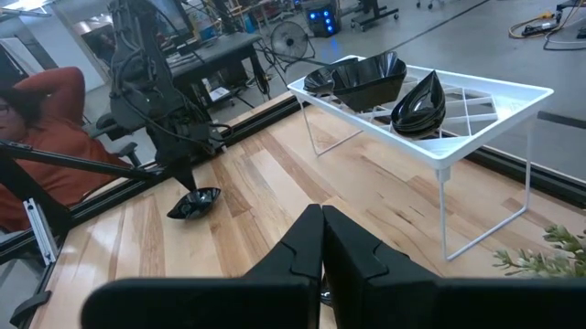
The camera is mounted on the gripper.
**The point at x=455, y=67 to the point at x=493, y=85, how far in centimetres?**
The distance is about 284.1 centimeters.

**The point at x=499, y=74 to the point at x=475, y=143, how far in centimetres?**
The distance is about 273.8 centimeters.

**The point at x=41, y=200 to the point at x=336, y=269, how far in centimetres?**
The distance is about 76.6 centimeters.

